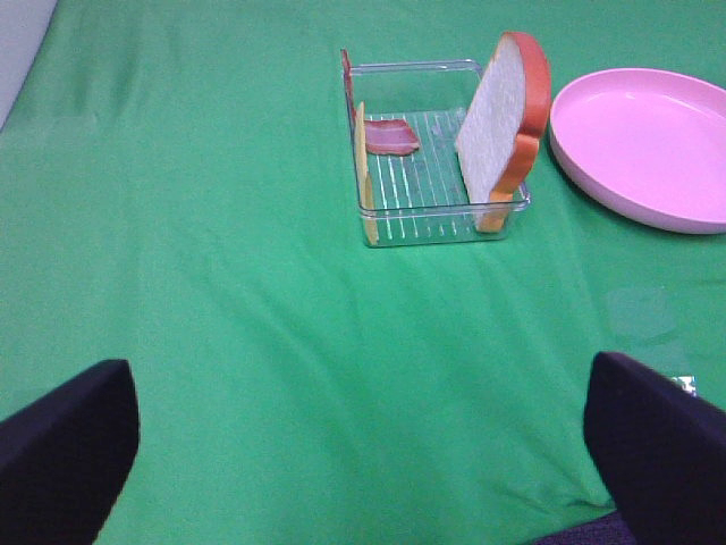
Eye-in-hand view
Need the left-right offset of the bread slice seen at x=505, y=122 wrt the fingertips. Answer in centimeters. Leave out the unit. Positive means right.
Answer: 11.2
What's the camera's distance to the bread slice seen at x=505, y=122 in centimeters? Leave out the unit.
Answer: 41.7
How far above or below the gripper's pointing line does the bread slice seen at x=505, y=122 sit in the in-hand camera in centimeters? Leave out the unit. Use signs: + is down.
Answer: -1.1
